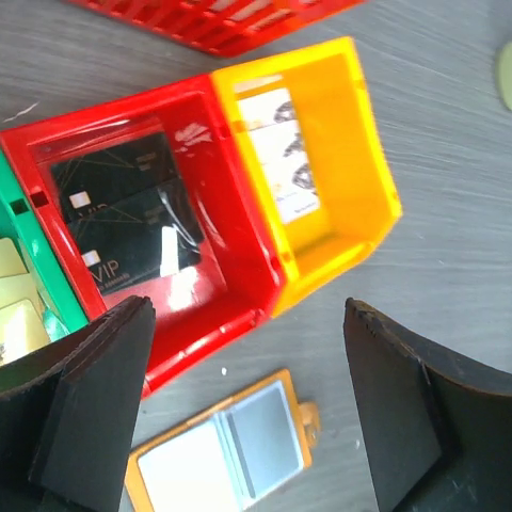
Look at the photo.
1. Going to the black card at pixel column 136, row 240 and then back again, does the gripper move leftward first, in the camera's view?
Yes.
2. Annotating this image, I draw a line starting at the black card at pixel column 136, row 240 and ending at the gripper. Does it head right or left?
Right.
